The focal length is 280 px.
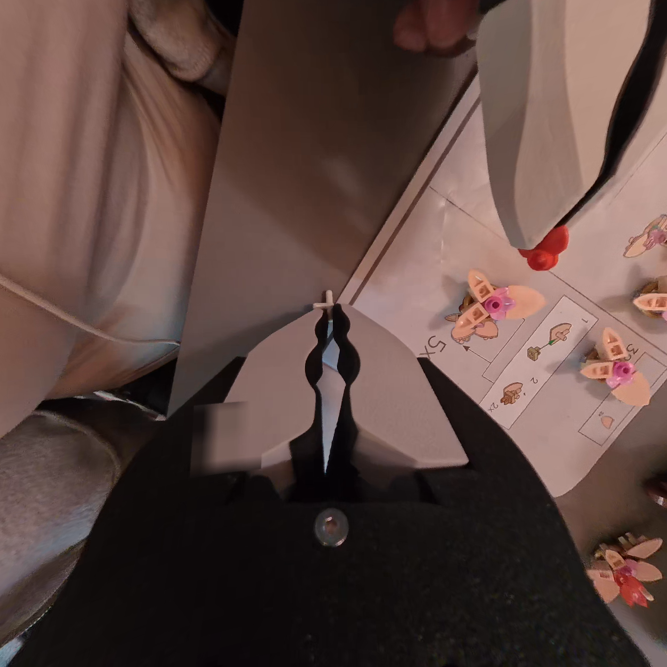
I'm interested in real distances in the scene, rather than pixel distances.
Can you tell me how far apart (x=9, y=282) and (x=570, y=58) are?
0.529ft

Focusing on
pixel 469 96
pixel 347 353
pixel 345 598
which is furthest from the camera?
pixel 469 96

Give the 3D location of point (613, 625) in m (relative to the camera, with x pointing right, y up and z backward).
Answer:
(0.042, -0.044, -0.042)

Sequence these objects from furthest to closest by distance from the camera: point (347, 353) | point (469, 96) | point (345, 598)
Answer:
1. point (469, 96)
2. point (347, 353)
3. point (345, 598)

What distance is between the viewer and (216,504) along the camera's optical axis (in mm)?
56

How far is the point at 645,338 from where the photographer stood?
5.85 inches

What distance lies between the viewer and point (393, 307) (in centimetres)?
14.5

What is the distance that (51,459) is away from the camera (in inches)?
7.61

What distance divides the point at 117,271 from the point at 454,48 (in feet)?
0.58

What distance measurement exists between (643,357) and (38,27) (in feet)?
0.93

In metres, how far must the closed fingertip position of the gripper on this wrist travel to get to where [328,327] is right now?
0.008

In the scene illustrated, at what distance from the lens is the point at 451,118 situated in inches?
4.93

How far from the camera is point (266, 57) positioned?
0.394ft

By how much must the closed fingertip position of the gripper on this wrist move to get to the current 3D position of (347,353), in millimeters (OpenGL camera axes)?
(7, -17, 45)

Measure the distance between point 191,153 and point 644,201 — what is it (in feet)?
0.78

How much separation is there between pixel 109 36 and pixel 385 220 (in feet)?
0.41

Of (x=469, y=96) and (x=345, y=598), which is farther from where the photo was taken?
(x=469, y=96)

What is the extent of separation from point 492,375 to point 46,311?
0.21 metres

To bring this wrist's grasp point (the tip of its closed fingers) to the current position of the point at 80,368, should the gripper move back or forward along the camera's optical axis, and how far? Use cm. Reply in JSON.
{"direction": "forward", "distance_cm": 3.7}

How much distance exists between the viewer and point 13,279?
0.320 feet

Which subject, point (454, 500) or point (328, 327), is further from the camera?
point (328, 327)

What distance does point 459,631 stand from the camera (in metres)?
0.04

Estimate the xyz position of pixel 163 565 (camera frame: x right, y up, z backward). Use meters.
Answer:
(-0.027, -0.037, -0.045)

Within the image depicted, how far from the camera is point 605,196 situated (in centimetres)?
13.2

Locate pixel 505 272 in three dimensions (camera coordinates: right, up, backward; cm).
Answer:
(8.7, 3.1, -14.1)

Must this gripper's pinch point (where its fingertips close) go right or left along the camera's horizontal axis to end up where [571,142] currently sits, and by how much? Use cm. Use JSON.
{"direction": "right", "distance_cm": 5.2}

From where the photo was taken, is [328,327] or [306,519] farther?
[328,327]
